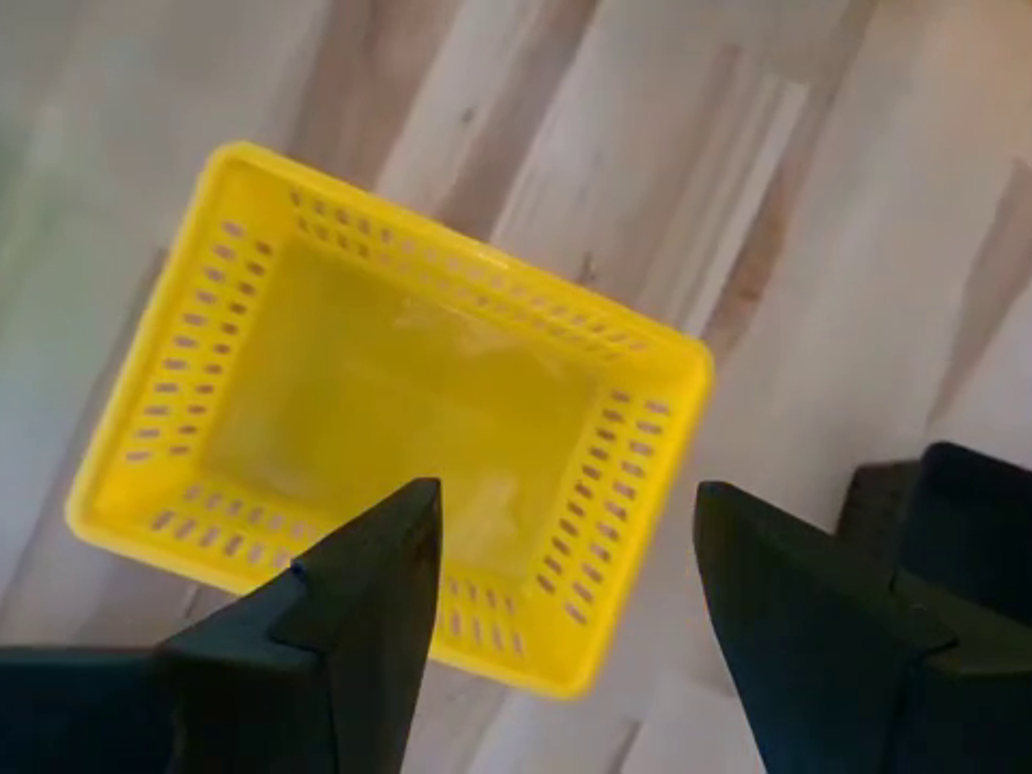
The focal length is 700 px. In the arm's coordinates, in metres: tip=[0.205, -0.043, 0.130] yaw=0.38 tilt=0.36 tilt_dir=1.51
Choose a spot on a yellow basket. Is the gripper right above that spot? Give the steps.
Yellow basket: at (396, 409)
Spot straight below the gripper: (486, 437)
Gap right in the image ≈ -0.032 m
Gap up in the image ≈ 0.011 m
Image right, in the arm's axes = (cos(yaw), sin(yaw)) = (cos(0.38), sin(0.38)) = (0.929, 0.371)
Image up, in the arm's axes = (-sin(yaw), cos(yaw)) = (-0.371, 0.929)
Move = gap right × image right + gap up × image up = -0.032 × (0.929, 0.371) + 0.011 × (-0.371, 0.929) = (-0.034, -0.002) m
New position = tip + move = (0.205, -0.043) + (-0.034, -0.002) = (0.171, -0.045) m
Distance to move = √((-0.034)² + (-0.002)²) = 0.034 m
Lined up (within 0.02 m)? 0.034 ≥ 0.02, so no
